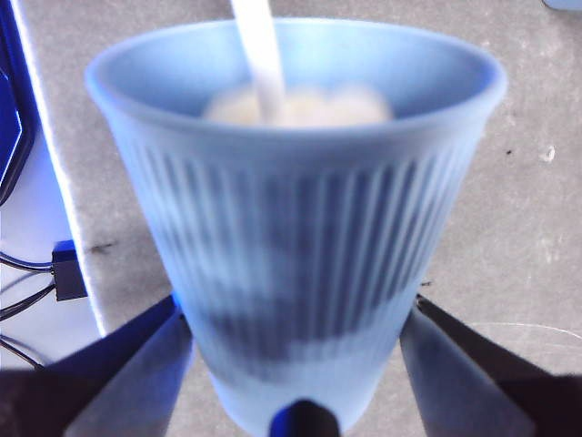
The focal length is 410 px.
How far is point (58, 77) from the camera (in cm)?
14.2
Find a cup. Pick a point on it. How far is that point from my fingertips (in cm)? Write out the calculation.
Where the fingertips would meet: at (297, 296), depth ≈ 13.4 cm
Cup: at (296, 236), depth ≈ 6.4 cm
Forward = object depth − fingertip depth = 6.4 − 13.4 = -7.0 cm
Right of the fingertips ≈ 0.0 cm
Down from the fingertips ≈ -2.3 cm
Straight-line distance = √(forward² + right² + down²) = √((-7.0)² + 0.0² + (-2.3)²) = 7.4 cm
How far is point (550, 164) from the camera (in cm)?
29.6
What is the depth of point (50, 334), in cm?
83.5
